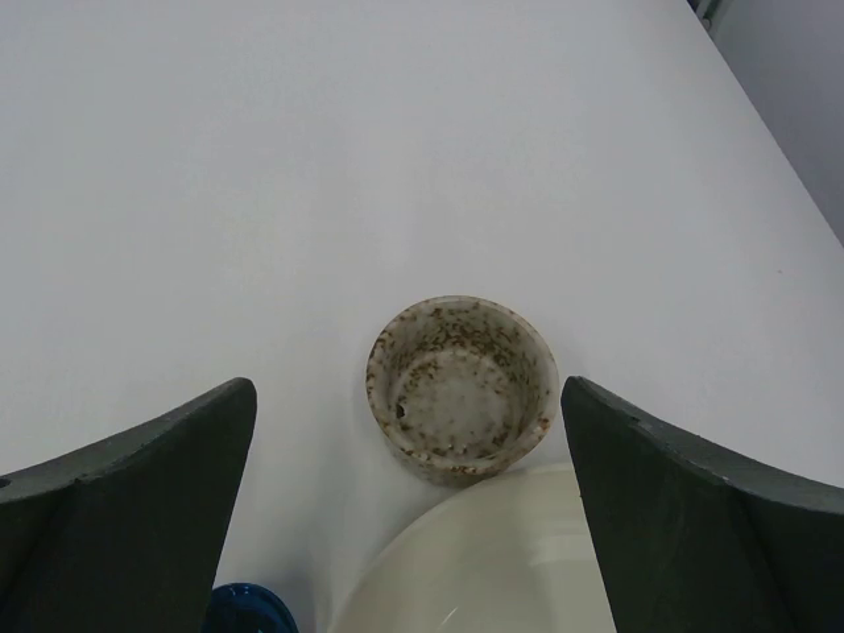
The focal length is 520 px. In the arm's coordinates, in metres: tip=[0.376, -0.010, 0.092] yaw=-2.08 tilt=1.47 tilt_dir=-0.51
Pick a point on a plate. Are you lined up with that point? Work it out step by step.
Plate: pixel (499, 561)
Spot straight below the gripper: (408, 441)
Offset right in the picture ≈ 0.035 m
Offset up in the picture ≈ -0.033 m
Picture right, in the arm's axes = (cos(yaw), sin(yaw)) = (cos(-2.08), sin(-2.08)) = (-0.487, -0.873)
Picture up, in the arm's axes = (-sin(yaw), cos(yaw)) = (0.873, -0.487)
Move = offset right × picture right + offset up × picture up = 0.035 × (-0.487, -0.873) + (-0.033) × (0.873, -0.487) = (-0.046, -0.014) m
New position = tip + move = (0.376, -0.010) + (-0.046, -0.014) = (0.330, -0.024) m
Distance to move = √((-0.046)² + (-0.014)²) = 0.048 m
Lined up (within 0.02 m)? 0.048 ≥ 0.02, so no
